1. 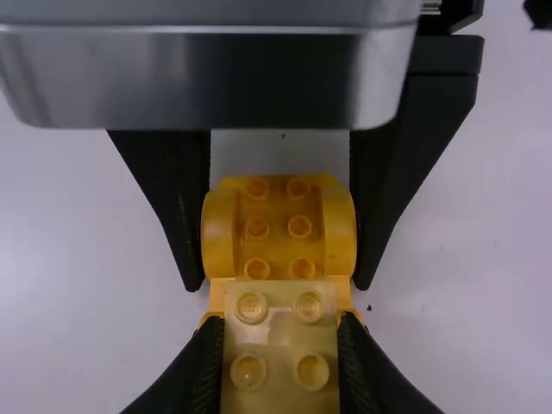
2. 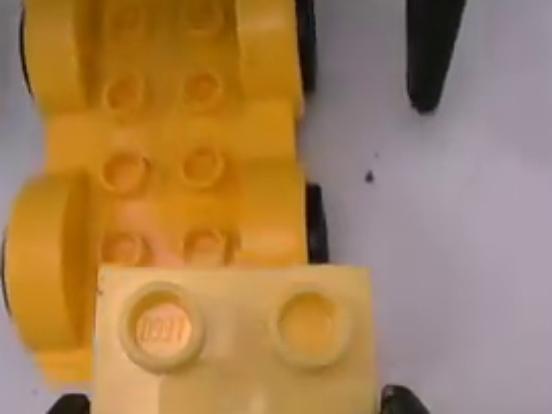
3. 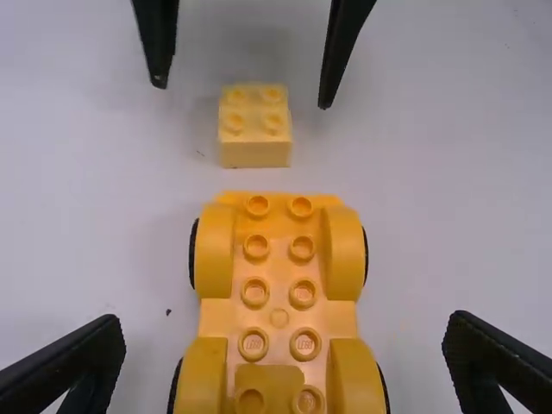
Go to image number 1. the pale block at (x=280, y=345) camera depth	94 mm
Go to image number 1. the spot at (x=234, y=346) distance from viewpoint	94 mm
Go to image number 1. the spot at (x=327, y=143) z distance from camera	170 mm
